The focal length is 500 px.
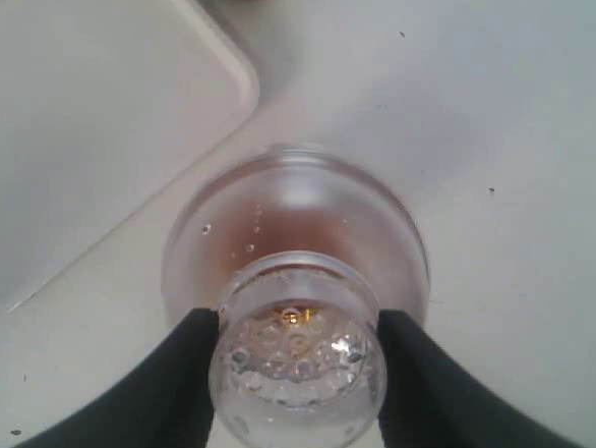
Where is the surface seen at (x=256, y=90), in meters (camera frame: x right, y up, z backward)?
(-0.028, 0.091, -0.338)

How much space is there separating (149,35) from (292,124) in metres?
0.12

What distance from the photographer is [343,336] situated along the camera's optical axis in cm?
9.9

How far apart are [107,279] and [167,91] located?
13.3 centimetres

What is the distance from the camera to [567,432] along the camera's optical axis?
1.144ft

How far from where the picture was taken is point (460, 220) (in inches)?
13.79

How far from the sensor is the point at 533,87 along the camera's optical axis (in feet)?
1.18

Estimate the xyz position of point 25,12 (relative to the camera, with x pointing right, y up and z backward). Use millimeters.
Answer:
(-185, 144, -336)

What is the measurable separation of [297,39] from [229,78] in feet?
0.18

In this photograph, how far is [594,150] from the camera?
35.8cm

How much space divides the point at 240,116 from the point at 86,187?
0.11 metres

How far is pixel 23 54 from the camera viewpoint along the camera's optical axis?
1.095ft

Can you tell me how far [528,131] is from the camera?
0.36 m

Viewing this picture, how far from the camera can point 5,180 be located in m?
0.33

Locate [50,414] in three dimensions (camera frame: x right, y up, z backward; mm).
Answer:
(-159, -122, -328)

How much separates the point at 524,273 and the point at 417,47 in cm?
17.4

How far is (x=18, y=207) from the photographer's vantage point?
0.33 metres

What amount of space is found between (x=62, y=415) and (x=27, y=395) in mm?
26
